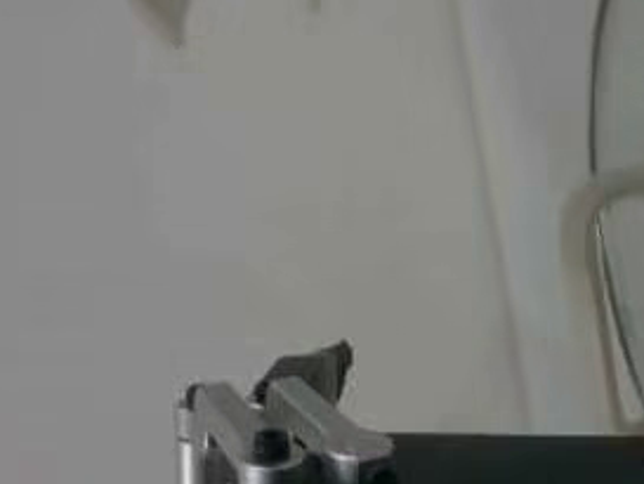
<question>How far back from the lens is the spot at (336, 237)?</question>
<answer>That's 62.9 cm.</answer>
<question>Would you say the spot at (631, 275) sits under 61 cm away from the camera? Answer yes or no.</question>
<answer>yes</answer>
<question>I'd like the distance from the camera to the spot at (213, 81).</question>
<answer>About 62.3 cm.</answer>
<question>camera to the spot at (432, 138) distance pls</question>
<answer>Roughly 61.6 cm from the viewpoint.</answer>
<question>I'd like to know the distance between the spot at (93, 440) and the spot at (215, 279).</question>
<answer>About 15.4 cm.</answer>
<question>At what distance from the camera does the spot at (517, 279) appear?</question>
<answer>Looks like 59.4 cm.</answer>
